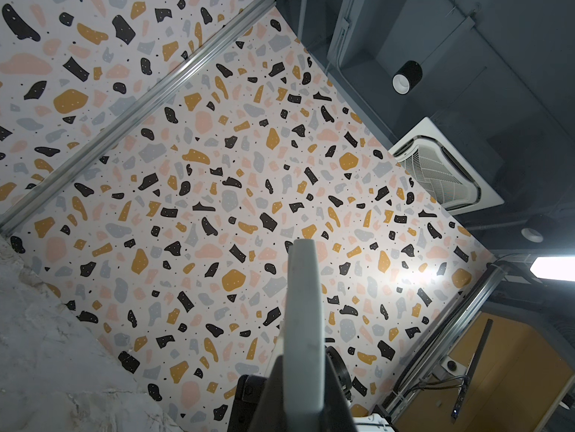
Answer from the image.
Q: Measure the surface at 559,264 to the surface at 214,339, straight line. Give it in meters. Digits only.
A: 0.880
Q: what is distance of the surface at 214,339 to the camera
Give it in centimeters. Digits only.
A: 69.3
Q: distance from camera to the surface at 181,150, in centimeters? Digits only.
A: 75.6
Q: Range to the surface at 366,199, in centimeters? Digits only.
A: 81.1
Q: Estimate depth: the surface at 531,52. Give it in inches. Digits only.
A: 76.1
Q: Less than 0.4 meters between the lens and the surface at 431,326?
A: no
